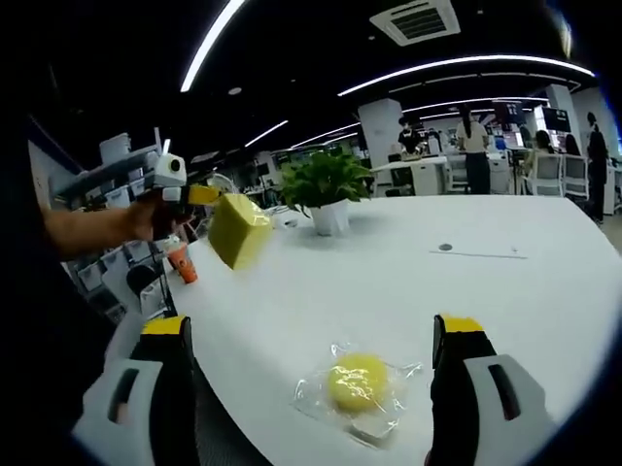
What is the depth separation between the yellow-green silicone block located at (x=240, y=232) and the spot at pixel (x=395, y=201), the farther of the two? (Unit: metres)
0.782 meters
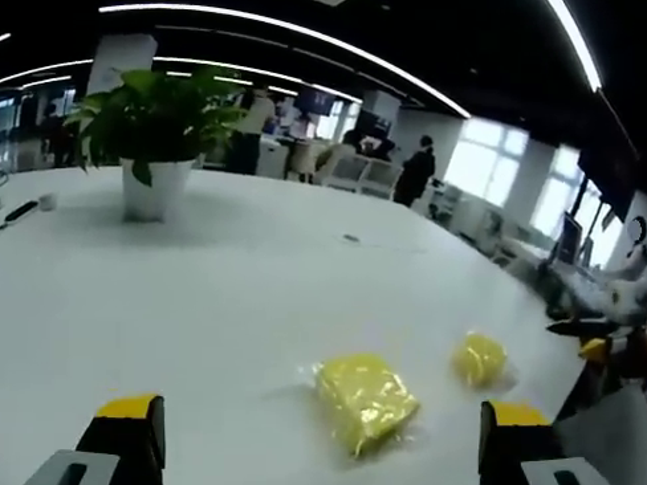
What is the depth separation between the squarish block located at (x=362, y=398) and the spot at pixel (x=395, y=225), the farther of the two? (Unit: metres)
0.769 meters
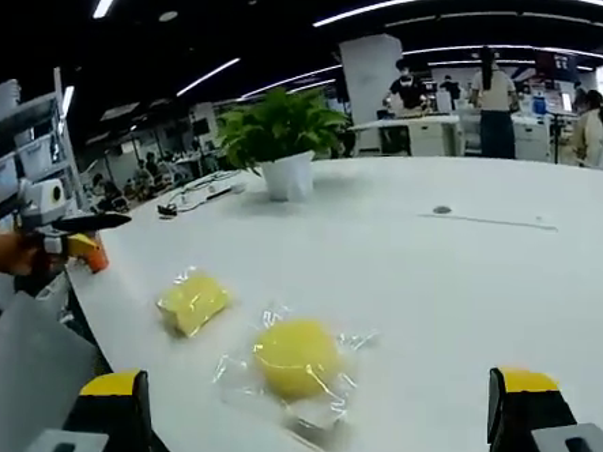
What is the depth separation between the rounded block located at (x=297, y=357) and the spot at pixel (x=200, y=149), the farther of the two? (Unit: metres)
5.277 meters
